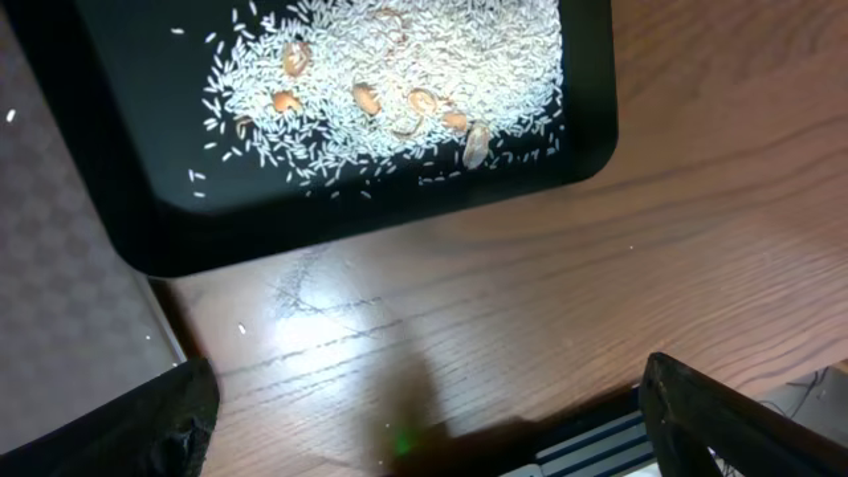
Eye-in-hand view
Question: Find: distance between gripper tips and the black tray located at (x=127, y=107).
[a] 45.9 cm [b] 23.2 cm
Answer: [b]

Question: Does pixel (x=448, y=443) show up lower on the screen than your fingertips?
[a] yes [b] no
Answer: [a]

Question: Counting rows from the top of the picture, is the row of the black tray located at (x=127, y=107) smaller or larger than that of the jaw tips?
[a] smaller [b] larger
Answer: [a]

